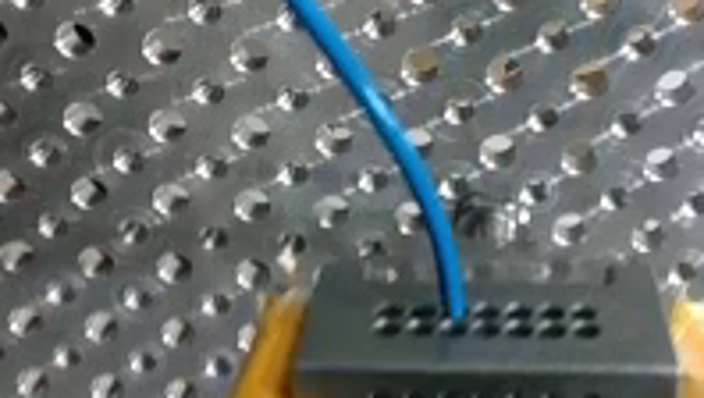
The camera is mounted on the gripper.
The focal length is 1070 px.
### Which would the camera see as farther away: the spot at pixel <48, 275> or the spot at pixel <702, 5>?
the spot at pixel <48, 275>

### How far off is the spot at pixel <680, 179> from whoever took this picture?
25.6 centimeters

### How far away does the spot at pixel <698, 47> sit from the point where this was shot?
24.0 centimeters

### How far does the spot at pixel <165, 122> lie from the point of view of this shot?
27.0 centimeters

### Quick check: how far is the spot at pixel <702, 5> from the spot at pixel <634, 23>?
1.6 centimeters

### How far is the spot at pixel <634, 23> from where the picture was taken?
24.0 centimeters

